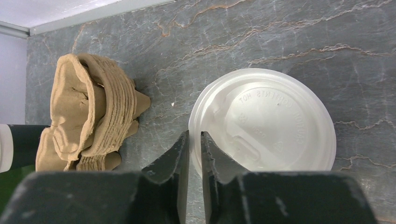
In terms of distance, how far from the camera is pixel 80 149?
200mm

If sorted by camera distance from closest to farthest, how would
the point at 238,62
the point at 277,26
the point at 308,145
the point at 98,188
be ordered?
the point at 98,188 → the point at 308,145 → the point at 277,26 → the point at 238,62

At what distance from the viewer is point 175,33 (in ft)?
0.79

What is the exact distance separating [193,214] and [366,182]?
16.5 cm

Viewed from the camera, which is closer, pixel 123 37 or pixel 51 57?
pixel 123 37

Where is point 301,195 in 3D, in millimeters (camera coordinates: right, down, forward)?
(16, 13, 31)

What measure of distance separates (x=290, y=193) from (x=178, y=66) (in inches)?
8.73

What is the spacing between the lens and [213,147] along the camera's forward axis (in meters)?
0.11

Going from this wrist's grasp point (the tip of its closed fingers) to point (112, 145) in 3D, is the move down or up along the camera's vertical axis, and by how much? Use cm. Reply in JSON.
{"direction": "down", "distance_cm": 2.0}

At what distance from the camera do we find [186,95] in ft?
0.76

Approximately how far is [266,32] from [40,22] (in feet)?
1.90

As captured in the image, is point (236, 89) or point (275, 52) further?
point (275, 52)

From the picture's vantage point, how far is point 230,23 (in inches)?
7.85

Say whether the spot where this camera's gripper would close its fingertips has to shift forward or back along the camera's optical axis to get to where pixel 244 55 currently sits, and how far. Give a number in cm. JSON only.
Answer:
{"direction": "forward", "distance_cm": 4.2}

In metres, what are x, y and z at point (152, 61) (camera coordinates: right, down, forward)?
(-0.059, -0.067, 0.265)

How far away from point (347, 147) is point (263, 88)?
80mm

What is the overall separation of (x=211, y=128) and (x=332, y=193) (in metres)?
0.12

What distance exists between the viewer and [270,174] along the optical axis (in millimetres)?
33

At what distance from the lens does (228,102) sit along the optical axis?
14.3 cm

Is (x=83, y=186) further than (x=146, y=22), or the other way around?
(x=146, y=22)

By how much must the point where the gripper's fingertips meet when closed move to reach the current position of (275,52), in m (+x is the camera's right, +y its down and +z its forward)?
(0.070, -0.069, 0.026)

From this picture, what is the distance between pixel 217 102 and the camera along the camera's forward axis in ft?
0.48

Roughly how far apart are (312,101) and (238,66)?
0.09 metres

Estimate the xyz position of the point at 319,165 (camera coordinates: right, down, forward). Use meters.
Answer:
(0.076, 0.033, 0.125)

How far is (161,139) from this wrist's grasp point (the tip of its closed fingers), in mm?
117

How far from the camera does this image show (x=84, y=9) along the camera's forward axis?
14.90 inches

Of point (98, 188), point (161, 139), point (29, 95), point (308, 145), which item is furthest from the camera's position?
point (29, 95)
